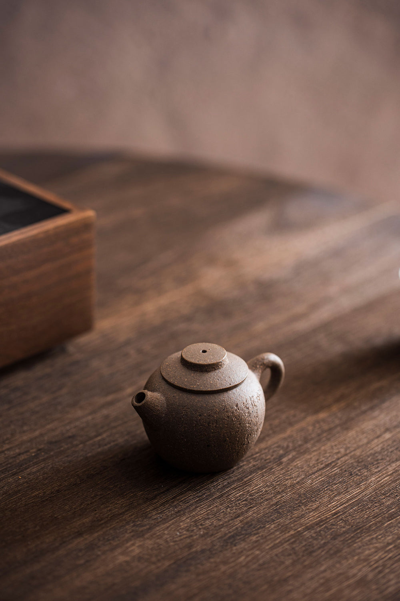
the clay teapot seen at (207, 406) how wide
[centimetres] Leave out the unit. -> 9.4
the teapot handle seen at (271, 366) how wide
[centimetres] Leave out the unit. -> 2.6
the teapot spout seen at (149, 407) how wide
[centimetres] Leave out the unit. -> 1.8
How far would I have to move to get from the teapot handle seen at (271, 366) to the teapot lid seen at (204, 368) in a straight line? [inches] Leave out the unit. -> 2.5
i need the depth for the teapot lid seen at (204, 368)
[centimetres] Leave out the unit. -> 54.3
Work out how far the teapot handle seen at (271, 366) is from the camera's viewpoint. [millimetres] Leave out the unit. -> 587
